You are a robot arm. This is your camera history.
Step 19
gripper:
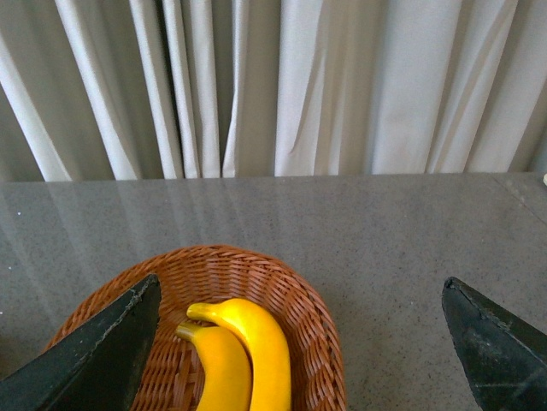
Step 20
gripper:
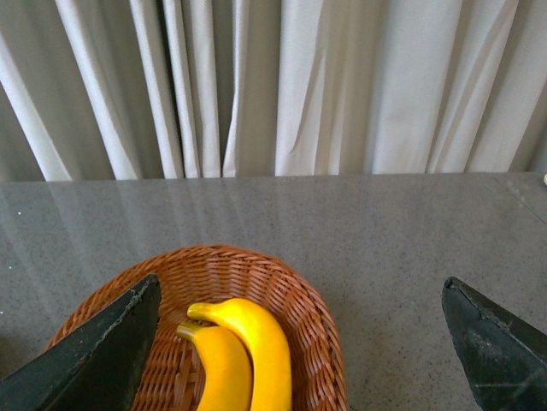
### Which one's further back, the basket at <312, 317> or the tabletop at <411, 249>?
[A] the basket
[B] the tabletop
B

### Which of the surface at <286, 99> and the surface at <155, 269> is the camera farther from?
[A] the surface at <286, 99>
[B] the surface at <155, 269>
A

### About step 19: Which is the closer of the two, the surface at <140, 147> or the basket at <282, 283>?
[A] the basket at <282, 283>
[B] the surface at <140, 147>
A

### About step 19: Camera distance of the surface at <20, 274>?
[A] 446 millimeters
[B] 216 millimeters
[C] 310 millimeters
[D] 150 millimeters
A

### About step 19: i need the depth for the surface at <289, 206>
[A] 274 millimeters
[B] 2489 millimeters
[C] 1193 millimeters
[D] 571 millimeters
D

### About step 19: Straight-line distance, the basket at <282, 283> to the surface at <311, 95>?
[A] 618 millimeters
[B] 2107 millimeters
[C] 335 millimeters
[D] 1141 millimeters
C

